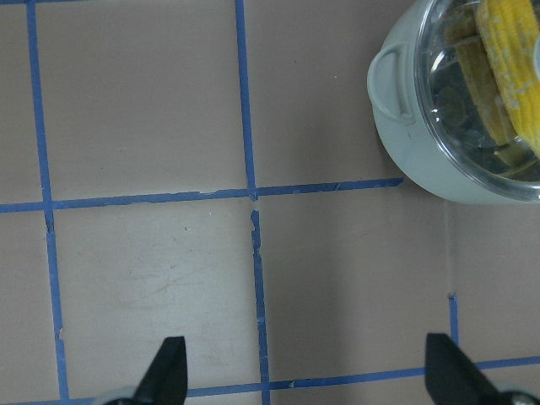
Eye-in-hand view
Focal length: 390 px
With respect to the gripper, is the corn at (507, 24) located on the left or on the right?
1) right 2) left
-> 1)
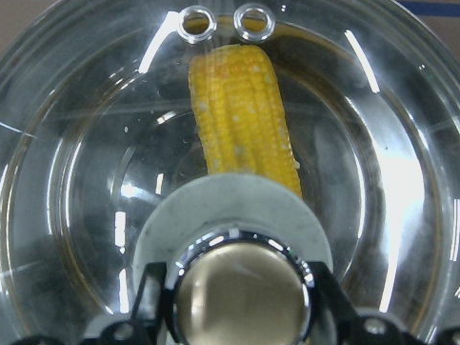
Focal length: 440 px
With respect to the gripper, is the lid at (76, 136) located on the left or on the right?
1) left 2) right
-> 1)
